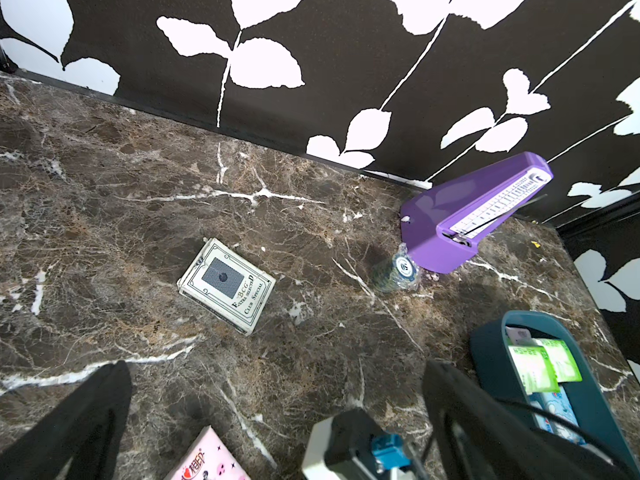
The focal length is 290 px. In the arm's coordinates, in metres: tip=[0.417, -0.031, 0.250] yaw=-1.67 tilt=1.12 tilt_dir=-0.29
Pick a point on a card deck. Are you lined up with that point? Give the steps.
Card deck: at (228, 286)
Where the gripper would land, going straight down: (187, 412)
Gap right in the picture ≈ 0.020 m
Gap up in the picture ≈ 0.110 m
Picture right, in the arm's axes = (cos(yaw), sin(yaw)) = (cos(-1.67), sin(-1.67)) = (-0.099, -0.995)
Picture up, in the arm's axes = (-sin(yaw), cos(yaw)) = (0.995, -0.099)
Move = gap right × picture right + gap up × picture up = 0.020 × (-0.099, -0.995) + 0.110 × (0.995, -0.099) = (0.107, -0.031) m
New position = tip + move = (0.417, -0.031) + (0.107, -0.031) = (0.524, -0.062) m
Distance to move = √(0.107² + (-0.031)²) = 0.111 m
Lined up (within 0.02 m)? 0.111 ≥ 0.02, so no
